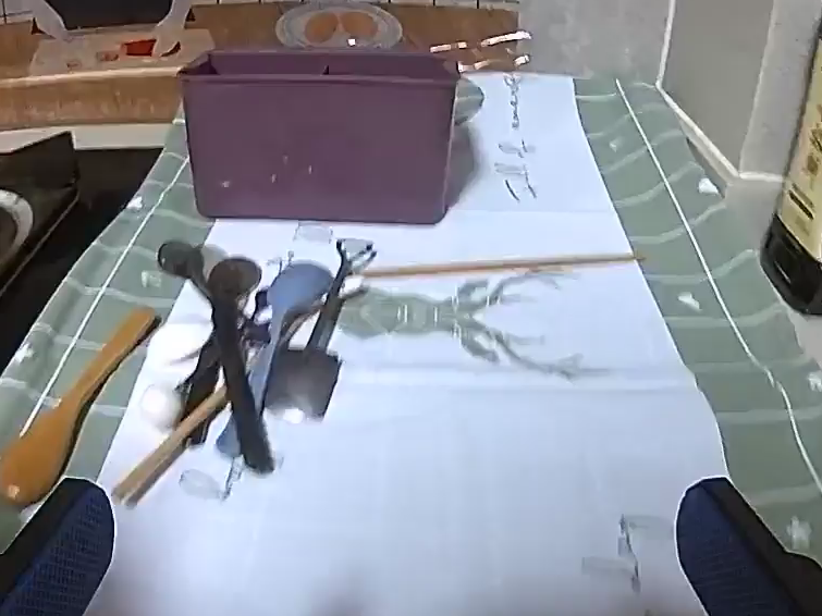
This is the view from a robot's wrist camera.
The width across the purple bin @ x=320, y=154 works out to 18.2 centimeters.
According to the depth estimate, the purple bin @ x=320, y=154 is 44.3 centimeters from the camera.
